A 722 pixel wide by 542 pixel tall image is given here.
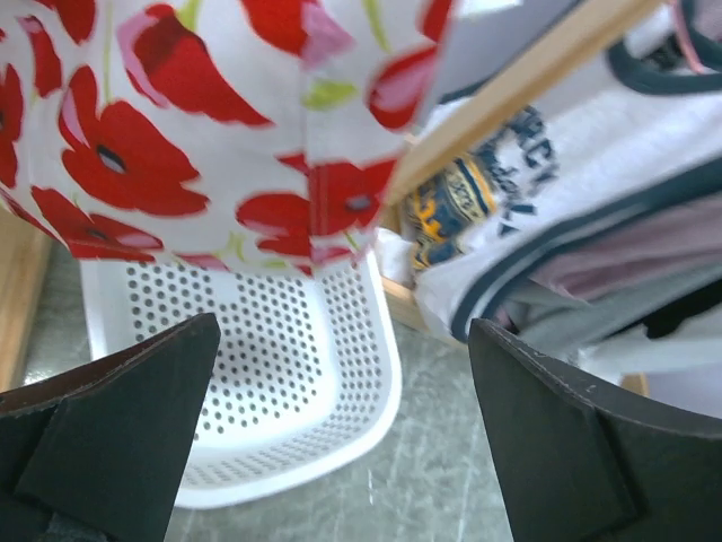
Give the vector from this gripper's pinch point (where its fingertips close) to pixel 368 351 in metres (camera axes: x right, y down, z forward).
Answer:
(0.014, 0.055, 0.266)

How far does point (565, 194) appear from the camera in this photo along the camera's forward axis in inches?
12.87

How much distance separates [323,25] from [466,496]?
531mm

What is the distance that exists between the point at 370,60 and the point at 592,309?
429 millimetres

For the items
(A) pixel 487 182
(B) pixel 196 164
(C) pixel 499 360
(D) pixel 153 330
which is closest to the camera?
(C) pixel 499 360

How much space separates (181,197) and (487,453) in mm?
511

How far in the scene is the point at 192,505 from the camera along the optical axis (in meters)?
0.283

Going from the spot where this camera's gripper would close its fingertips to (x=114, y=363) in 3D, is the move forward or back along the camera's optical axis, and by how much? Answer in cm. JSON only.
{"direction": "back", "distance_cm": 5.1}

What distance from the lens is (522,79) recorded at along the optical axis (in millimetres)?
341

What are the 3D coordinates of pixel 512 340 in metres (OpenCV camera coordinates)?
(0.041, 0.018, 0.118)

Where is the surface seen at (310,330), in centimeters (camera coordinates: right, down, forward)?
(-5.1, 5.9, 46.4)

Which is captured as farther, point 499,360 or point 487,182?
point 487,182

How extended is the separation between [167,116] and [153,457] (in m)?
0.091

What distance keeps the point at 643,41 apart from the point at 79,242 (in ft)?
1.326

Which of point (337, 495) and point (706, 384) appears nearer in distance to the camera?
point (337, 495)

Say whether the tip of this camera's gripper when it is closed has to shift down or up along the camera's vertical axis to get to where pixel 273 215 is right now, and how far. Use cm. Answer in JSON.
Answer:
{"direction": "up", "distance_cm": 4.0}

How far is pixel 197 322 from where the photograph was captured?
134mm

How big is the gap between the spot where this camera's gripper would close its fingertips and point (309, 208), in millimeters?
45

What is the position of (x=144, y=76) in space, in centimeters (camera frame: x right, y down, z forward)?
(-5.8, -5.3, 11.7)

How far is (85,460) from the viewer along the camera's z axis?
0.260 ft

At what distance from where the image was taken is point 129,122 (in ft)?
0.429

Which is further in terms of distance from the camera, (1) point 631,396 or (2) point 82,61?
(2) point 82,61

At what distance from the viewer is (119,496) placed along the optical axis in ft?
0.298

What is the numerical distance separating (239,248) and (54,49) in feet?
0.305

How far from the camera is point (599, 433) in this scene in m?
0.068

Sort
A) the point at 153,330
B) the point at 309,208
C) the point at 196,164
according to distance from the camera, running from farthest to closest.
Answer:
the point at 153,330 → the point at 309,208 → the point at 196,164

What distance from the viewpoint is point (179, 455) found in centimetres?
12.0
